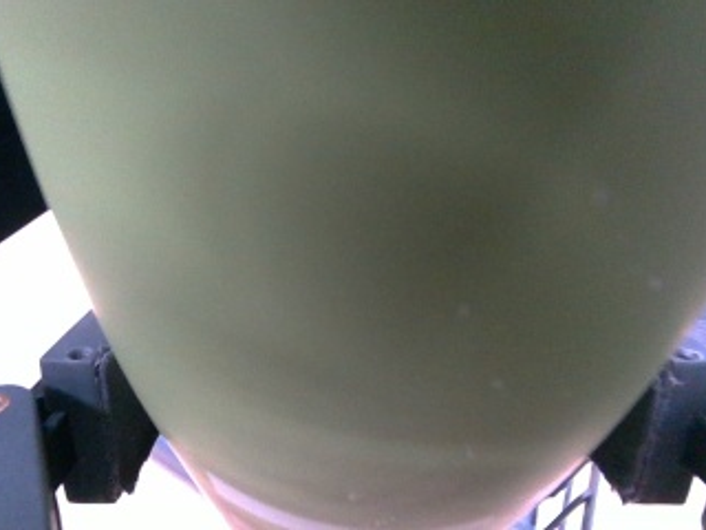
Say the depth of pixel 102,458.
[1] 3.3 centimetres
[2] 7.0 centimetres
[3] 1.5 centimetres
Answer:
[2] 7.0 centimetres
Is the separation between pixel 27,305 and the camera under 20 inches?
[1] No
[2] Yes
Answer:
[2] Yes
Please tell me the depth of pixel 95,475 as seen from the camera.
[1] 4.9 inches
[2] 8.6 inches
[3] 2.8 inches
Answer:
[3] 2.8 inches
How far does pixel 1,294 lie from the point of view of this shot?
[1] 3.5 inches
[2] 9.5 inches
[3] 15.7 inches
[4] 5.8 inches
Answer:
[3] 15.7 inches
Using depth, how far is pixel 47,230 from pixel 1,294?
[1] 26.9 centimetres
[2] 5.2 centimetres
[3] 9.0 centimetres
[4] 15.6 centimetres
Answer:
[3] 9.0 centimetres
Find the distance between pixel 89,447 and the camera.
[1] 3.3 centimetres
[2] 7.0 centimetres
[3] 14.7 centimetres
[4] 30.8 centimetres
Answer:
[2] 7.0 centimetres
